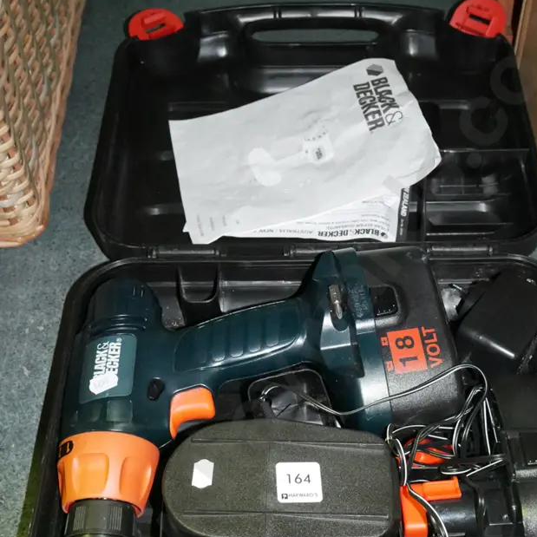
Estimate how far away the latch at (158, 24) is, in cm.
80.8
